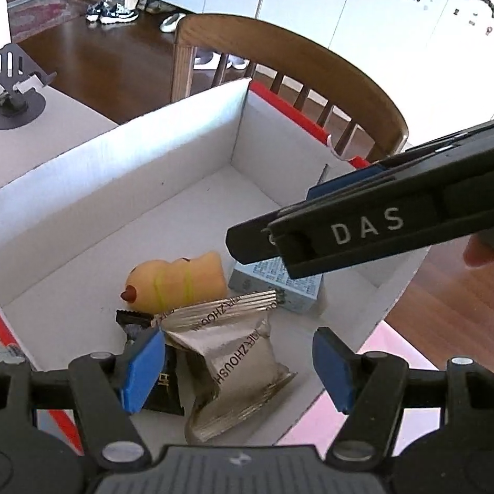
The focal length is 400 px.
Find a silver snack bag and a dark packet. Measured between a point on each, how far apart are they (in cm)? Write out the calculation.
Silver snack bag: at (223, 336), depth ≈ 25.1 cm
Dark packet: at (162, 398), depth ≈ 24.9 cm
Gap in the image plane ≈ 6.1 cm
Depth gap = 25.1 - 24.9 = 0.2 cm
Total distance = √(gap in the image plane² + depth gap²) = √(6.1² + 0.2²) = 6.1 cm
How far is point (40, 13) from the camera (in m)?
2.09
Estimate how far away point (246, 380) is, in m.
0.24
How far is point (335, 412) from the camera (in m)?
0.28
